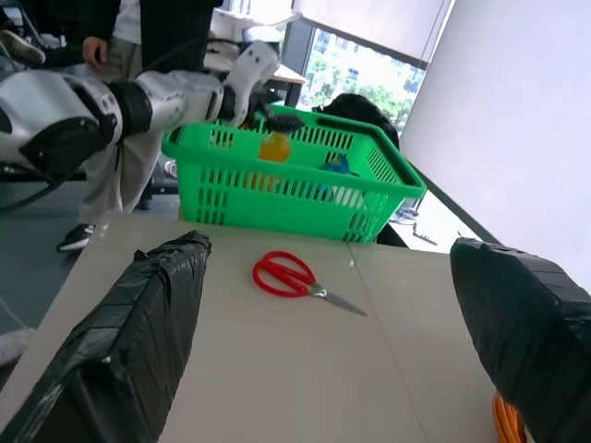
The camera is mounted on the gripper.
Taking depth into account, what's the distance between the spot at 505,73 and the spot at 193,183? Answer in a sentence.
The real-world distance between the spot at 505,73 and the spot at 193,183 is approximately 96.5 cm.
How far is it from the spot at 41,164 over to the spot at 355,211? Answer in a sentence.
Measured point to point, the spot at 41,164 and the spot at 355,211 are 43.1 cm apart.
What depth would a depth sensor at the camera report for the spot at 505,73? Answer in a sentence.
The distance from the camera to the spot at 505,73 is 101.5 cm.
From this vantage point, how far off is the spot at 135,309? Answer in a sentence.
The camera sees the spot at 135,309 at a depth of 6.3 cm.
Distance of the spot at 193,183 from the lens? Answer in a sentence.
The spot at 193,183 is at a depth of 51.8 cm.
